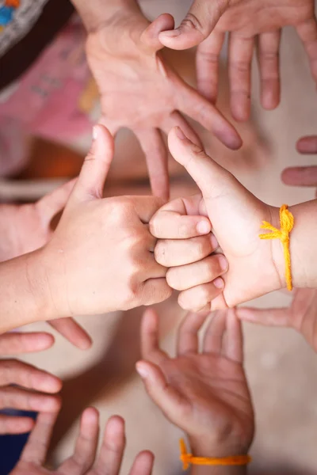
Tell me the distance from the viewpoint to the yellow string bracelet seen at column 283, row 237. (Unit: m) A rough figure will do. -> Estimated at 0.45 m.
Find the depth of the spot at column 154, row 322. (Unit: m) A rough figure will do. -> About 0.58 m from the camera.
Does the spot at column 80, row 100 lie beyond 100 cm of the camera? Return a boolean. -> false
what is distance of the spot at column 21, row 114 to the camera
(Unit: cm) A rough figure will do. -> Depth: 62 cm.
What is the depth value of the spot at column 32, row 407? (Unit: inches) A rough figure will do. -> Looks like 22 in.
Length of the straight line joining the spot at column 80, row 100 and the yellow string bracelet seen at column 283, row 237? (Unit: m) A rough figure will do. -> My estimate is 0.25 m.
